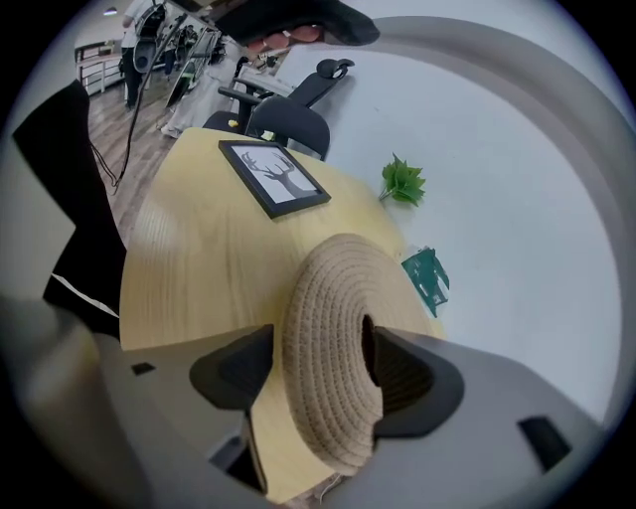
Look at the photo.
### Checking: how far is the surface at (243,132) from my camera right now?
0.597 metres.

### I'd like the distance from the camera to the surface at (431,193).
0.399 metres.

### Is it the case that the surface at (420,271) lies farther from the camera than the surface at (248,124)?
No.

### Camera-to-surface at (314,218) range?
0.269 metres.

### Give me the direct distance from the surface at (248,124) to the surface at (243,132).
0.090 metres.

